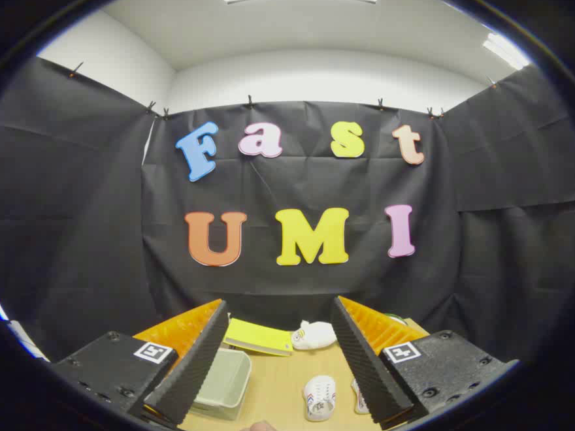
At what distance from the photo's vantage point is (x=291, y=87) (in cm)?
110.5

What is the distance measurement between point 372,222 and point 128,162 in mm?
1341

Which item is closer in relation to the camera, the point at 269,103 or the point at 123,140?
the point at 123,140

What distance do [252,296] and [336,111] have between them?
1227 mm

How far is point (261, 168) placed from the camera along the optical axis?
100.6 centimetres

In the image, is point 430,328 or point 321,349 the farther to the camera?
point 430,328

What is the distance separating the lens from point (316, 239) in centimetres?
98.7

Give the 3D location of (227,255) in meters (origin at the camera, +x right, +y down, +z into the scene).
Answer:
(-0.289, 0.218, 0.966)

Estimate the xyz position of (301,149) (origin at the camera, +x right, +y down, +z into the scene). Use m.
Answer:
(0.073, -0.386, 1.031)

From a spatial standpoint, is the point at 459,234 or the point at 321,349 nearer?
the point at 321,349

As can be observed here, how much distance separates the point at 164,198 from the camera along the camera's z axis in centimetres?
97.4

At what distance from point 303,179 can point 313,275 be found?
0.532m

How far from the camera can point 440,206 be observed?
38.86 inches

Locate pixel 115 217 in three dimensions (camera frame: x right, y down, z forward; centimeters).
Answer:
(-84.6, 1.3, 78.2)

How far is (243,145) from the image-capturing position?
1.020m

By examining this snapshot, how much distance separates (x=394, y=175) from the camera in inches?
40.10

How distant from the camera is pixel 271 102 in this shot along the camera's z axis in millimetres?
1048

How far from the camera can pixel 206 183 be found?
100.7 centimetres

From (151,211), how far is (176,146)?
1.466 ft

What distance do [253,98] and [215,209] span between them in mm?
819

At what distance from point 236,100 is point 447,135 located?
1.404 meters
